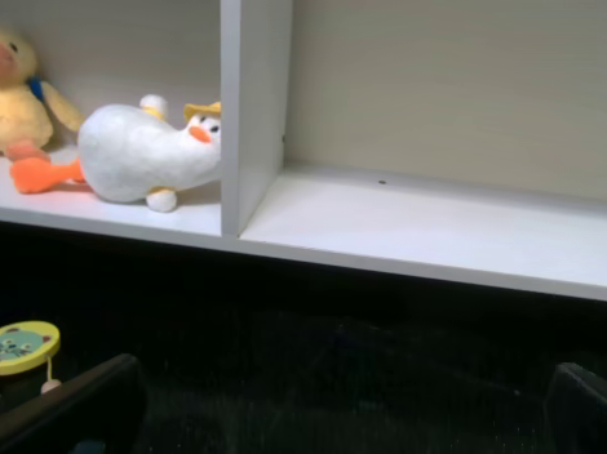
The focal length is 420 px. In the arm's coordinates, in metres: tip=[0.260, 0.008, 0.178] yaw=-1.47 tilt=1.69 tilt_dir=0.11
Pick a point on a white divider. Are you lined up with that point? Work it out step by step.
White divider: pixel (249, 26)
Going straight down, the gripper lands: below the picture
Offset right in the picture ~ -0.086 m
Offset up in the picture ~ 0.231 m
Picture right, in the arm's axes = (cos(yaw), sin(yaw)) = (cos(-1.47), sin(-1.47)) = (0.101, -0.995)
Picture up, in the arm's axes = (-sin(yaw), cos(yaw)) = (0.995, 0.101)
Move = offset right * picture right + offset up * picture up = -0.086 * (0.101, -0.995) + 0.231 * (0.995, 0.101) = (0.221, 0.109) m
New position = tip + move = (0.260, 0.008) + (0.221, 0.109) = (0.481, 0.117) m
Length of the move = sqrt(0.221**2 + 0.109**2) = 0.246 m
Lined up (within 0.02 m)? 0.246 >= 0.02, so no
